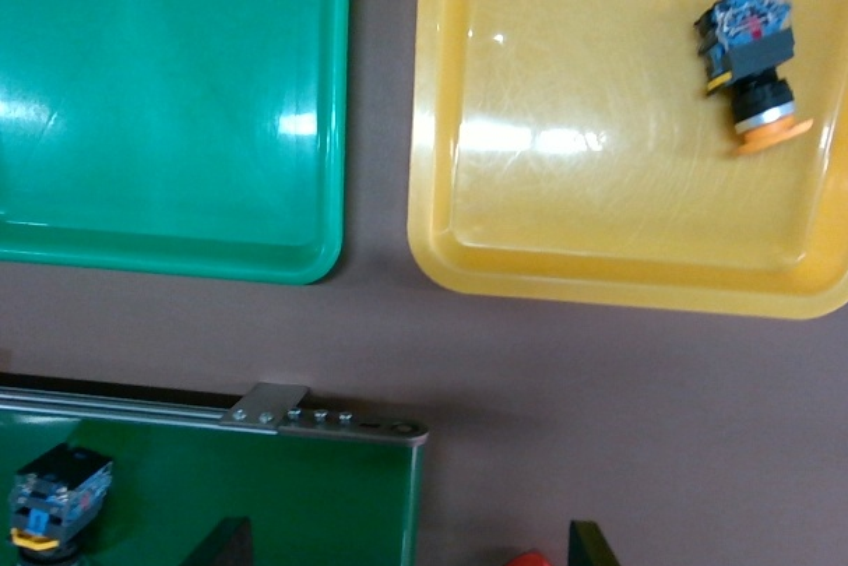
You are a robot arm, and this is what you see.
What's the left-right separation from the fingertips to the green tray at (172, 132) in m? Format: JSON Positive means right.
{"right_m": -0.15}

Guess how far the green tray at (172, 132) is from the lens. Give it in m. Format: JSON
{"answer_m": 0.32}

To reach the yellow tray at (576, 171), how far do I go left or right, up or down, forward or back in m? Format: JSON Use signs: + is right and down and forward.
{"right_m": 0.09, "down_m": -0.14, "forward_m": 0.17}

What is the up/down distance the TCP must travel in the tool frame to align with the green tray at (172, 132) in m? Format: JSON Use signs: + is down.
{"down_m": -0.16}

